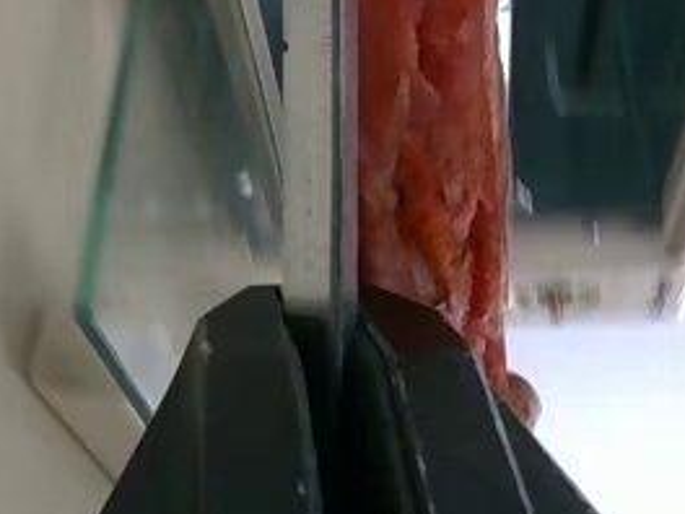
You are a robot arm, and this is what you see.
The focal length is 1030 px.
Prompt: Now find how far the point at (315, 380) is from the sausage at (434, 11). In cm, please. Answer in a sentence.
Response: I get 4.0 cm.

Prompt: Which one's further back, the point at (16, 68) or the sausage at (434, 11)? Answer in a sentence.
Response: That would be the point at (16, 68).

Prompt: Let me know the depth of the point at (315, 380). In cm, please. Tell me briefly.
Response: 8.3 cm from the camera.

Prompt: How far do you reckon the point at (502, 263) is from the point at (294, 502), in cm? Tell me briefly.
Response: About 5.6 cm.

